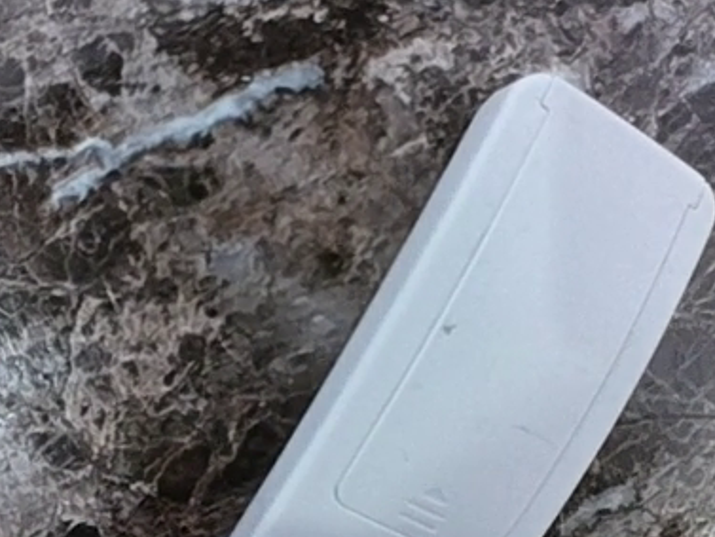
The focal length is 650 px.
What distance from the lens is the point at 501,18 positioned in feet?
0.323

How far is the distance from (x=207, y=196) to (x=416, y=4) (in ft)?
0.147

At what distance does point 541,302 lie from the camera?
0.079 m

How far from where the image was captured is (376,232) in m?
0.099

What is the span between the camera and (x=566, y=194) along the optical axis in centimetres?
7.9

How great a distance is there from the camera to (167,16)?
0.094 m

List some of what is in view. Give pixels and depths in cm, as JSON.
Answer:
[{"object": "white remote control", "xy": [473, 399], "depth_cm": 7.9}]

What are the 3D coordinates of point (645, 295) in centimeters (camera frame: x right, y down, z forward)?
(3.8, 0.4, 8.0)

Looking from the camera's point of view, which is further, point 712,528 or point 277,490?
point 712,528

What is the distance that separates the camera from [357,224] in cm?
9.8

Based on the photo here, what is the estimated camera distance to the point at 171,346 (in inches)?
3.82

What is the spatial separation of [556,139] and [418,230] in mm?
22

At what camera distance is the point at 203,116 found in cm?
9.6

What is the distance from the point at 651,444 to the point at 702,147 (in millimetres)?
52

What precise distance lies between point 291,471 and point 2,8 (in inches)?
3.43

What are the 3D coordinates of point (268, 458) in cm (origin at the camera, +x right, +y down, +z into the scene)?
(-1.4, 3.0, 9.9)
